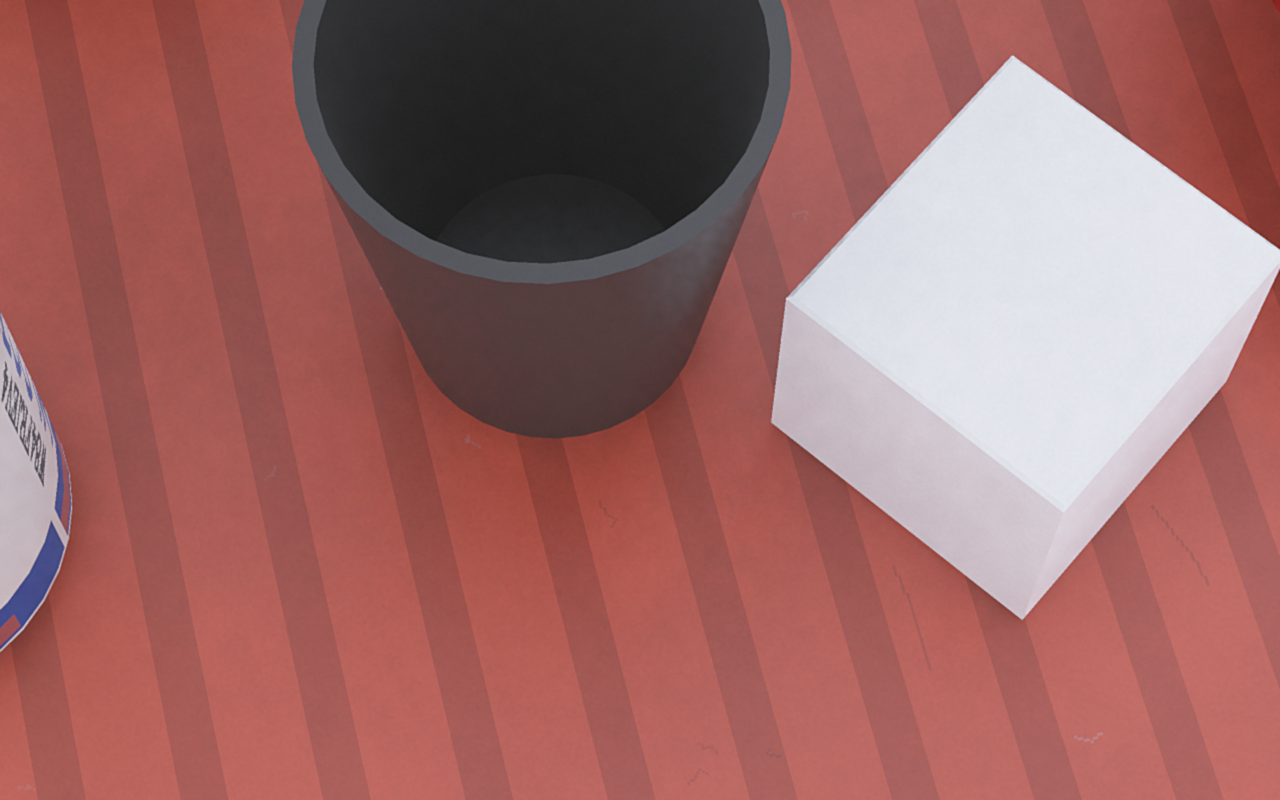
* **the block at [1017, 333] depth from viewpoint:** 43 cm.
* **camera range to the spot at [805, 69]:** 50 cm.
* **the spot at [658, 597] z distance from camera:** 47 cm.
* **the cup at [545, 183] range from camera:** 49 cm.
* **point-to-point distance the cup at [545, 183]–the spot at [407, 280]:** 8 cm.
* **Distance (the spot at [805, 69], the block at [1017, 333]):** 9 cm.
